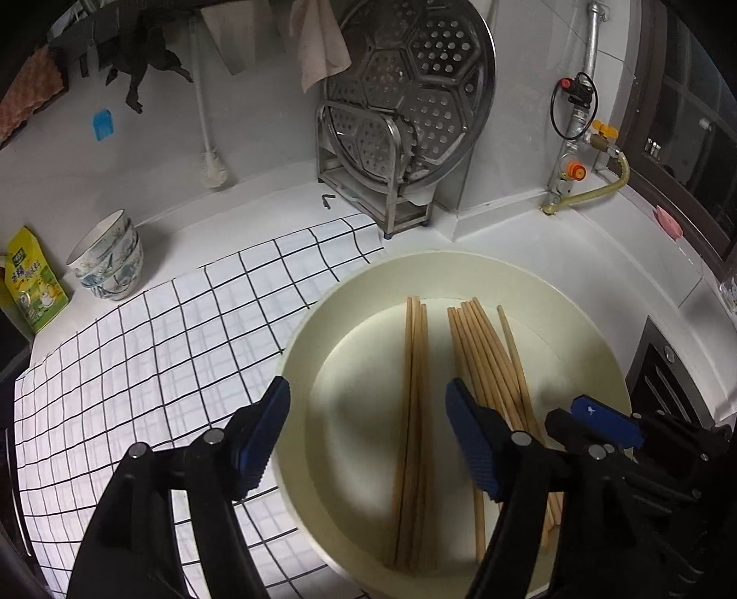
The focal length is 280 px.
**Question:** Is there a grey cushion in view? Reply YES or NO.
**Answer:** NO

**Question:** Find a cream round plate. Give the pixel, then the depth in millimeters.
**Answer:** (460, 265), 262 millimetres

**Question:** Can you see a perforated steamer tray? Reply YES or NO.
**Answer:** YES

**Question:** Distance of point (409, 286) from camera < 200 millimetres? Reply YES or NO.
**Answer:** NO

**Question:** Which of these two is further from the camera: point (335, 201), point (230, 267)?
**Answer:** Point (335, 201) is deeper.

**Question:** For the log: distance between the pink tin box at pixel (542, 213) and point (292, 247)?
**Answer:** I don't see any pink tin box in this image.

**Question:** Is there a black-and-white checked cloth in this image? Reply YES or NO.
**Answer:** YES

